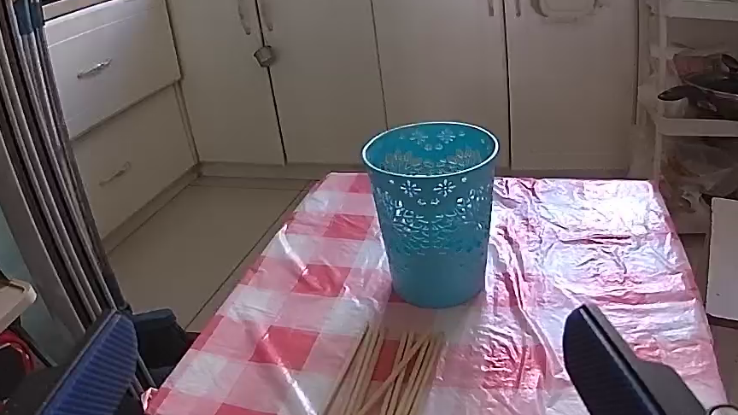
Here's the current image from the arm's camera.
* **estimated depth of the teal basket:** 17.5 in
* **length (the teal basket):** 7.7 in
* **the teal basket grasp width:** 4.2 in
